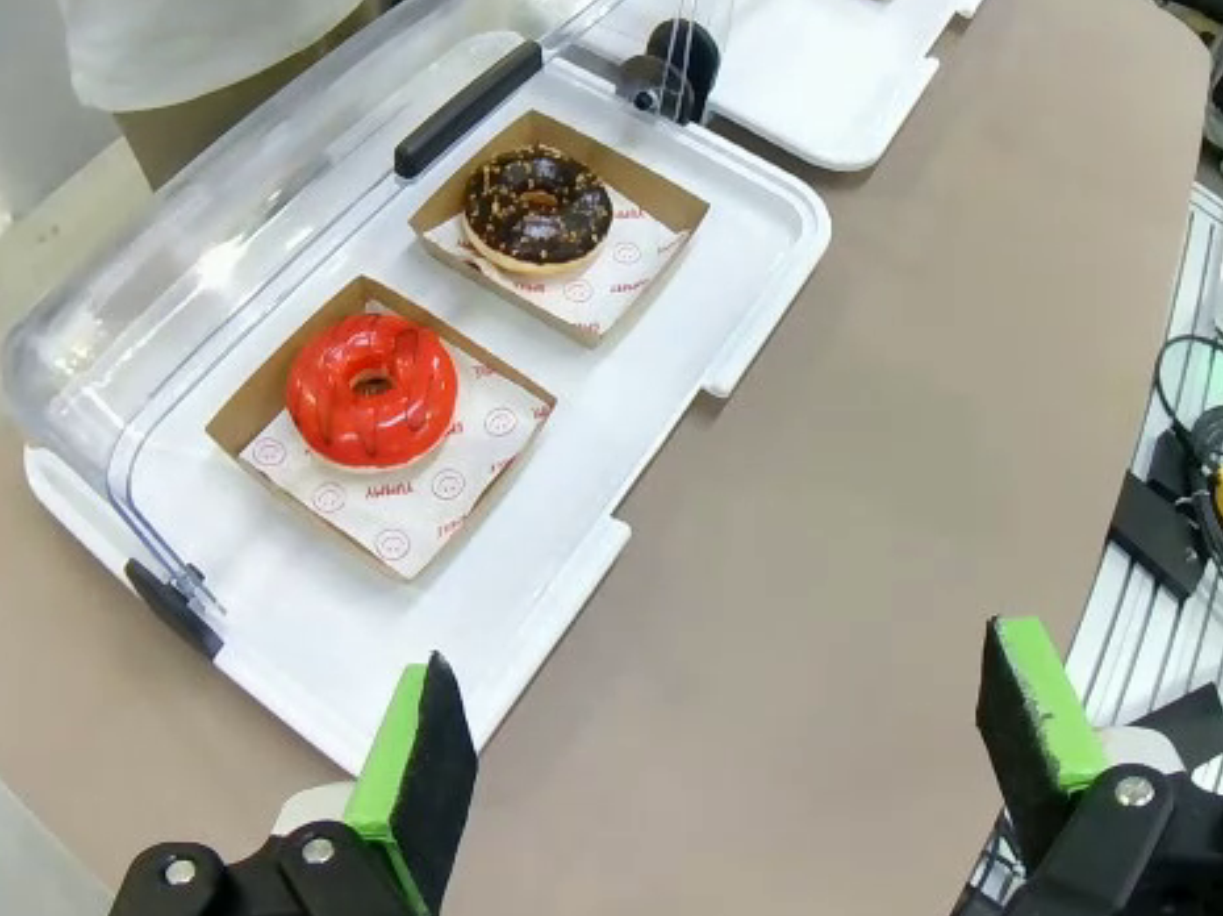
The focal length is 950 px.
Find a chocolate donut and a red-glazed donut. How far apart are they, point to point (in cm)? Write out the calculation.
Chocolate donut: pixel (537, 211), depth ~ 57.4 cm
Red-glazed donut: pixel (372, 382), depth ~ 49.8 cm
Offset in the image plane ~ 13.2 cm
Depth offset = 57.4 - 49.8 = 7.6 cm
Distance = sqrt(offset in the image plane**2 + depth offset**2) = sqrt(13.2**2 + 7.6**2) = 15.2 cm
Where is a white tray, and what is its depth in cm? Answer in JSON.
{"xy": [319, 633], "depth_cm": 44.9}
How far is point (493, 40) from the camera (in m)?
0.42
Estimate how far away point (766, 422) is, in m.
0.56
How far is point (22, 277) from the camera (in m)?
1.55
